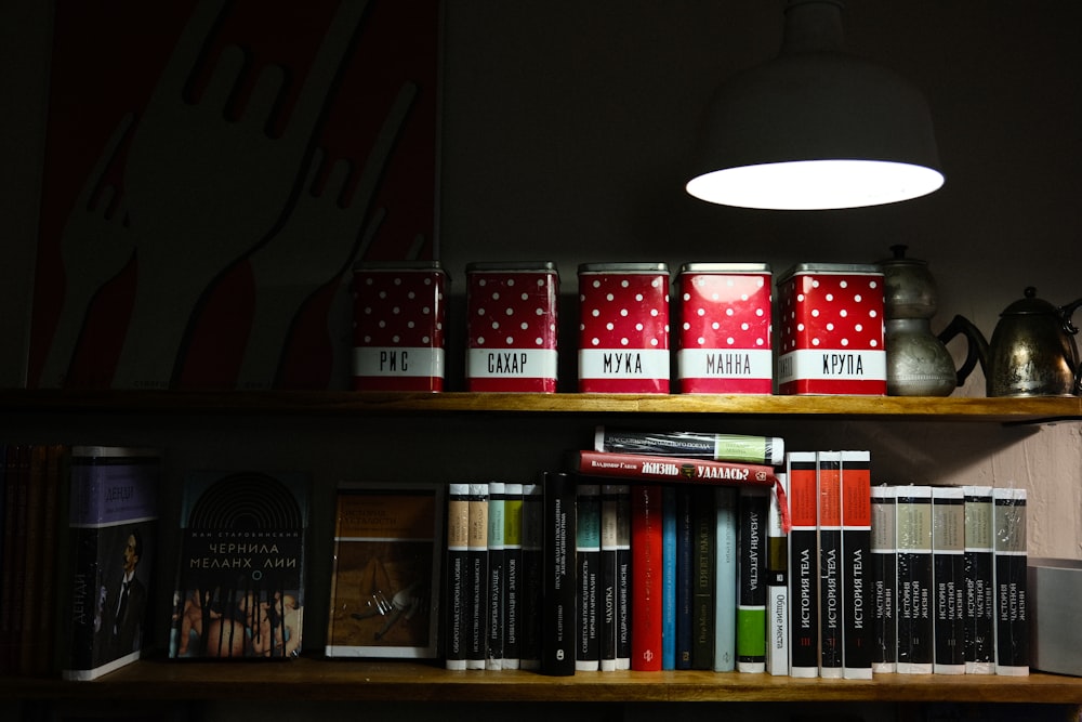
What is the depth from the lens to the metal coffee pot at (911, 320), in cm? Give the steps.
Opposite edges: (903, 244), (911, 396)
True size across the line of sight ≈ 25.8 cm
Apparent size = √((911 − 903)² + (396 − 244)²) = 152 px
Focal length ≈ 970 px
Distance = focal length × true size ÷ apparent size = 970 × 25.8 ÷ 152 = 164.6 cm
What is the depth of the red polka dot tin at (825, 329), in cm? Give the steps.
Opposite edges: (831, 263), (831, 395)
True size across the line of sight ≈ 21.1 cm
Apparent size = 395 − 263 = 132 px
Distance = focal length × true size ÷ apparent size = 970 × 21.1 ÷ 132 = 155.1 cm
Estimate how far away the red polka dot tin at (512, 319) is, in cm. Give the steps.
Opposite edges: (512, 263), (512, 392)
True size across the line of sight ≈ 20.9 cm
Apparent size = 392 − 263 = 129 px
Distance = focal length × true size ÷ apparent size = 970 × 20.9 ÷ 129 = 157.2 cm
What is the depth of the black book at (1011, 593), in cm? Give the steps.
Opposite edges: (1011, 487), (1012, 676)
True size across the line of sight ≈ 30.5 cm
Apparent size = √((1012 − 1011)² + (676 − 487)²) = 189 px
Distance = focal length × true size ÷ apparent size = 970 × 30.5 ÷ 189 = 156.5 cm
